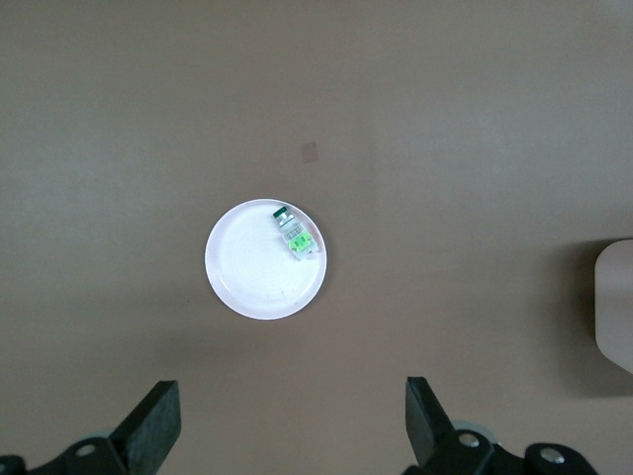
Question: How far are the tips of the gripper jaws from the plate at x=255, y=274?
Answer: Roughly 17.5 inches.

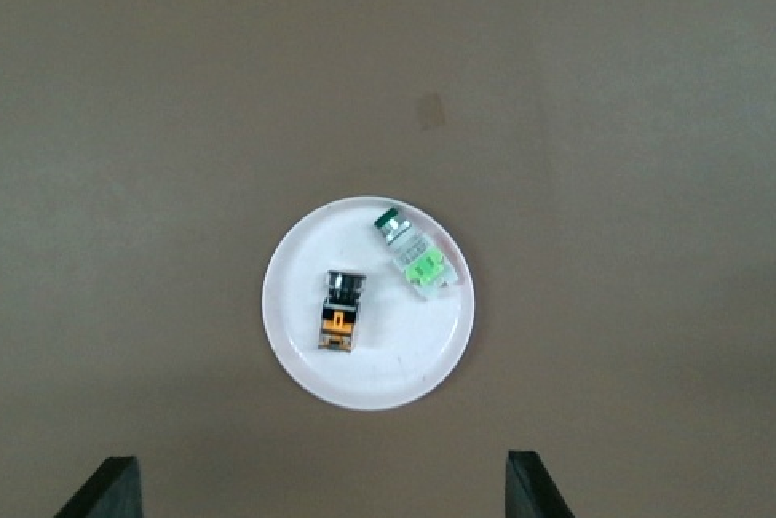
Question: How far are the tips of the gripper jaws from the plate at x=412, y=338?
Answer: Roughly 15.2 inches.

